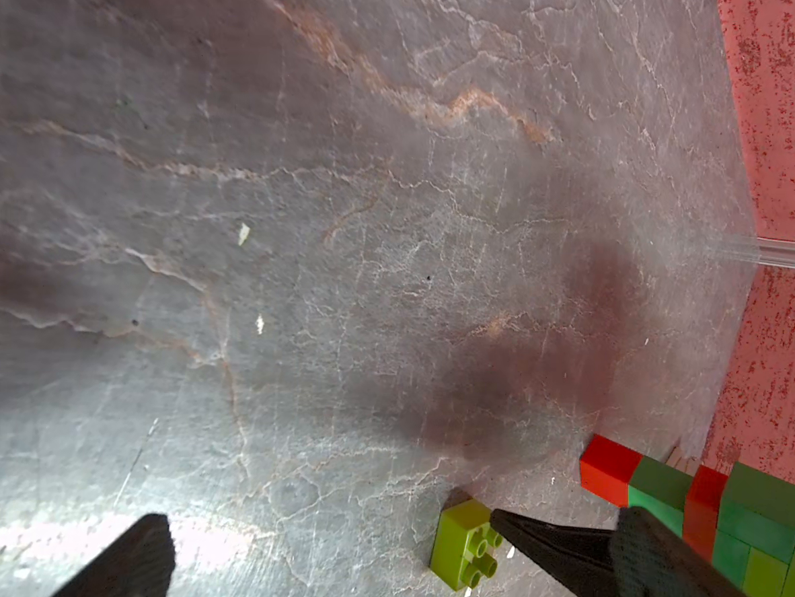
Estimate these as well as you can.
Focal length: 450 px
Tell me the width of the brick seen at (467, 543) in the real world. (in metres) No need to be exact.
~0.03m
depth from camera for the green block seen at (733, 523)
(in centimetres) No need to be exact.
~29cm
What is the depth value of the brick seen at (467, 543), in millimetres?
~237mm
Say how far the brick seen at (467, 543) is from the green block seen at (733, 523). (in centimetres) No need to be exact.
~19cm
